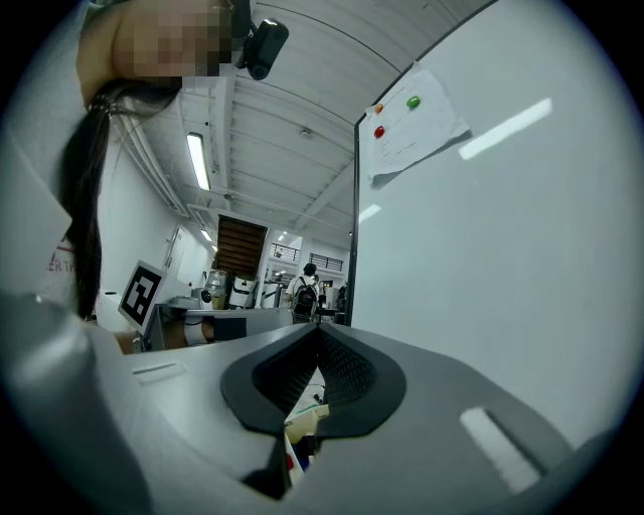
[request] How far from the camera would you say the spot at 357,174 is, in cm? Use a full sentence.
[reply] The distance from the camera to the spot at 357,174 is 32.8 centimeters.
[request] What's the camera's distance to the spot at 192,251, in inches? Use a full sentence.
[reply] From where the picture was taken, the spot at 192,251 is about 152.4 inches away.
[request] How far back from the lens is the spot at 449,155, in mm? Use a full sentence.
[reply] In camera coordinates, the spot at 449,155 has a depth of 135 millimeters.
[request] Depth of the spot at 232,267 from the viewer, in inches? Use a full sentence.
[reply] From where the picture was taken, the spot at 232,267 is about 146.1 inches away.
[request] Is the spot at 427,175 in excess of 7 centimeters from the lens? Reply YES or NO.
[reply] YES
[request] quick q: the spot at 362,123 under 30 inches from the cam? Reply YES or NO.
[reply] YES
